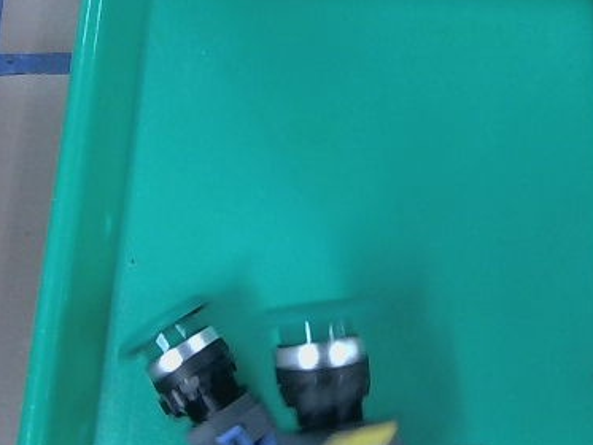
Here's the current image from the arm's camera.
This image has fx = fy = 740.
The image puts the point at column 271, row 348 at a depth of 11.2 inches.
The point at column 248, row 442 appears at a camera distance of 9.5 inches.
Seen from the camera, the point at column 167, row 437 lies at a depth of 10.9 inches.
